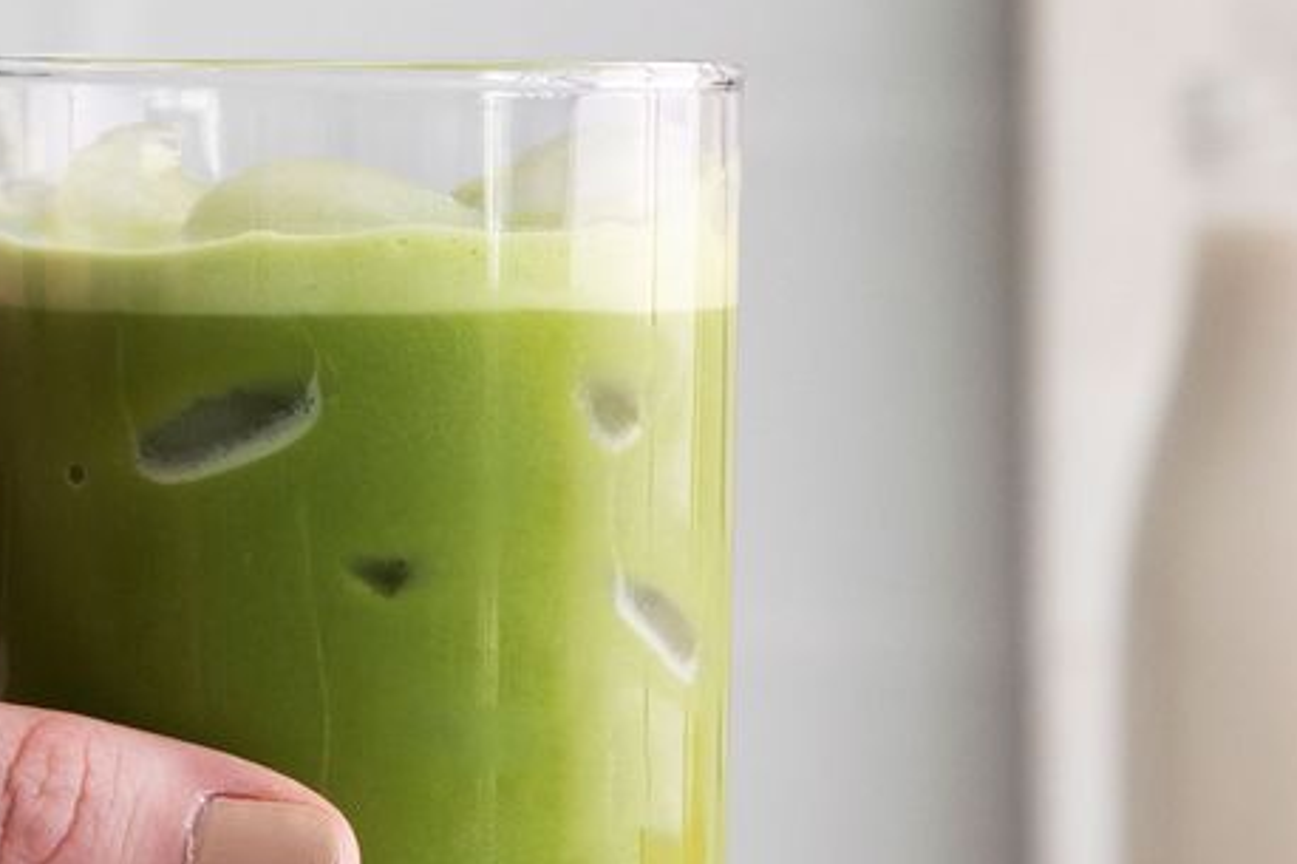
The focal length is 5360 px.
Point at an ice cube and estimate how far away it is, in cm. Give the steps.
Position in the image: (318, 202)
Opposite edges: (199, 202), (457, 202)
Size in the image = 457 − 199 = 258 px
Real size ≈ 2.2 cm
Depth = focal length × real size / size in the image = 5360 × 2.2 / 258 = 45.7 cm
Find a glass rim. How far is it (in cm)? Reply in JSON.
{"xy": [378, 72], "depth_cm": 46.3}
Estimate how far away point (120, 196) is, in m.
0.470
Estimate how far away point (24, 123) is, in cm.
48.1
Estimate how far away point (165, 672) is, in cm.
47.1
